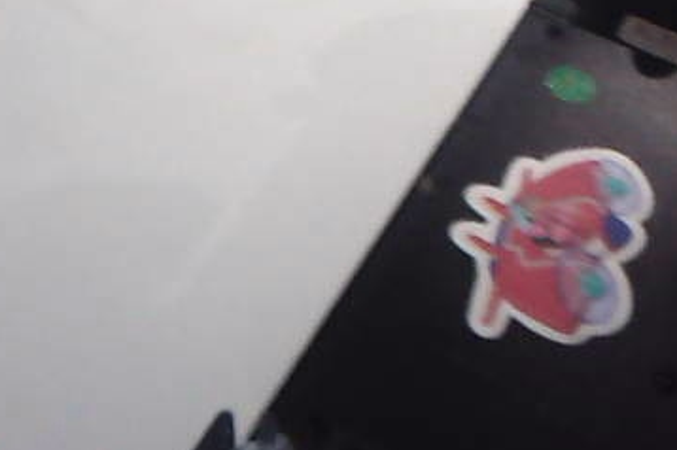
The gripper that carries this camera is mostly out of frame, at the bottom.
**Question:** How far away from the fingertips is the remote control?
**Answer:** 84 mm

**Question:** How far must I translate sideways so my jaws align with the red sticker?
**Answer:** right: 52 mm

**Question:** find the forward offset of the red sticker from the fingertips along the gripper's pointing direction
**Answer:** 66 mm

